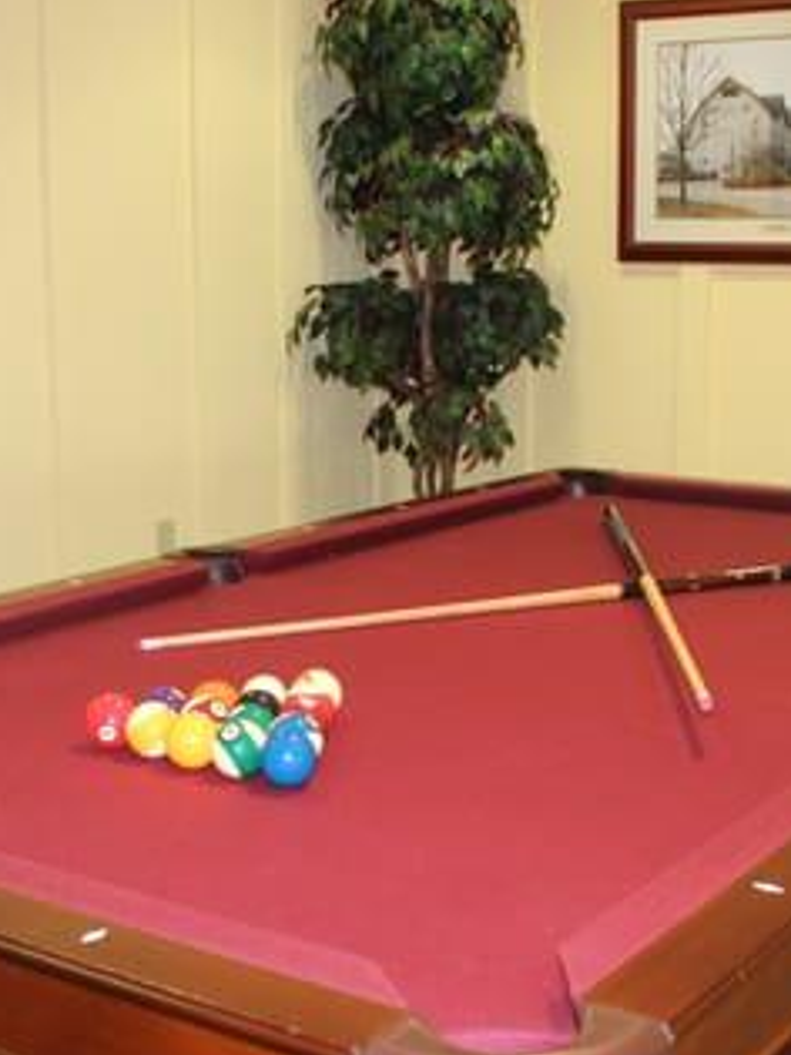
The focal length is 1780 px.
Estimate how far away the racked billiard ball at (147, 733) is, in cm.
187.0
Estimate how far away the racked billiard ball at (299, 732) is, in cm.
179.4
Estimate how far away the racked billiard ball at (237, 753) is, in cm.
179.0
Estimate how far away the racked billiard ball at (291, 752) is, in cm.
176.9
